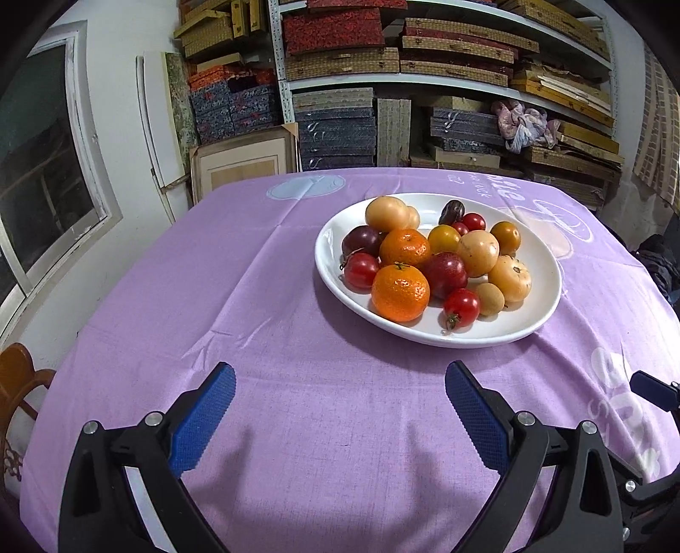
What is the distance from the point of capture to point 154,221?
109.7 cm

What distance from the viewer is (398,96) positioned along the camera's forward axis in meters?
1.055

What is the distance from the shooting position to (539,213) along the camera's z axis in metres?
0.375

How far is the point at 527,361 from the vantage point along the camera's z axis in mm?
171

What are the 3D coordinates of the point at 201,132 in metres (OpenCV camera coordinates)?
(-0.846, -0.950, 1.203)

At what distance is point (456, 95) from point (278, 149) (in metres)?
0.966

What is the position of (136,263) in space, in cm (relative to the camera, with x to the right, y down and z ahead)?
(-37.0, -4.9, 36.4)

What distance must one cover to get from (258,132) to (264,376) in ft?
4.283

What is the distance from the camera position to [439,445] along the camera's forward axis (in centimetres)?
13.8

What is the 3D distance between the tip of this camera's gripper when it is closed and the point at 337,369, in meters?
0.066

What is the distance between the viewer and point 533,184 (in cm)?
50.5

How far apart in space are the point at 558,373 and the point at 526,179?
134.6 cm

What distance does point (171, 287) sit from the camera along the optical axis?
0.293 m

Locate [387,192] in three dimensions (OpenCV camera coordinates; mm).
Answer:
(84, -179, 451)

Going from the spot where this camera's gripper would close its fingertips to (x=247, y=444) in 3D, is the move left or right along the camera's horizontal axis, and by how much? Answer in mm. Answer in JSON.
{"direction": "left", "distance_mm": 64}

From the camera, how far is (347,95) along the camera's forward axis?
3.292 feet

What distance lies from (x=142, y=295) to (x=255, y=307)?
0.644 ft

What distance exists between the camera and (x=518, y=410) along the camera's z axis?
143 millimetres

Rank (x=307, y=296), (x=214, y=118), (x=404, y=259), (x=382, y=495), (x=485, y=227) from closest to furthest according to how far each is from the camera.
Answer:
(x=382, y=495)
(x=404, y=259)
(x=307, y=296)
(x=485, y=227)
(x=214, y=118)

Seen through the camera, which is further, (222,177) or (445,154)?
(222,177)

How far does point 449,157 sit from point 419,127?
254 mm

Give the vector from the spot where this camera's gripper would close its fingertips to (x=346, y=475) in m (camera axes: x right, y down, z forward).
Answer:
(0.003, 0.079, 0.001)

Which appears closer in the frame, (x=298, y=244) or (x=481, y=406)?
(x=481, y=406)

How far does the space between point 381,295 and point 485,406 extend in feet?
0.417

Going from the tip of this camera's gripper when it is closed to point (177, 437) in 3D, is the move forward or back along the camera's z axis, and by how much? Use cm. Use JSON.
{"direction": "back", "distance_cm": 7.1}

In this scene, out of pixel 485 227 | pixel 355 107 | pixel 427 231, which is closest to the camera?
pixel 485 227

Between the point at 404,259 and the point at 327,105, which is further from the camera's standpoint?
the point at 327,105
